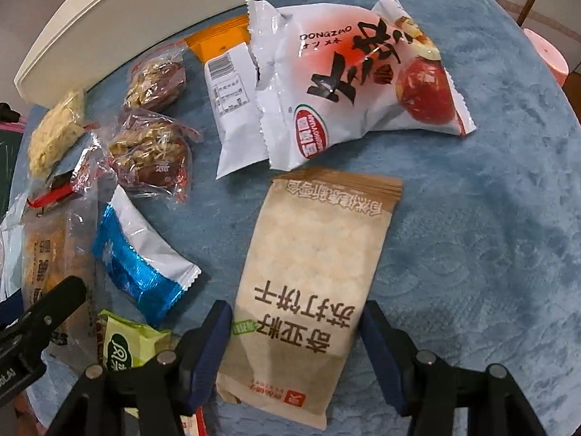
Planning a pinch grasp: is the tan cracker packet at pixel (316, 276) narrower than the 5 in finger gap? Yes or no?
Answer: yes
Along the viewing direction, how far away is the blue foil packet at pixel (136, 267) (inches)?
Answer: 4.7 in
